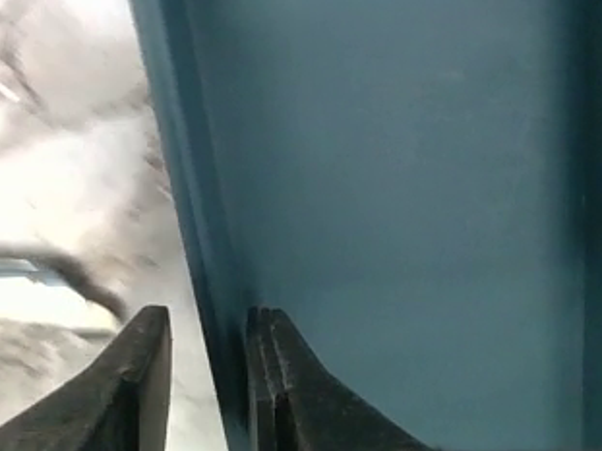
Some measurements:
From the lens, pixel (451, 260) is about 163 mm away.
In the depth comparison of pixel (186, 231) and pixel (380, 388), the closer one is pixel (186, 231).
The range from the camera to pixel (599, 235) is 162 mm.
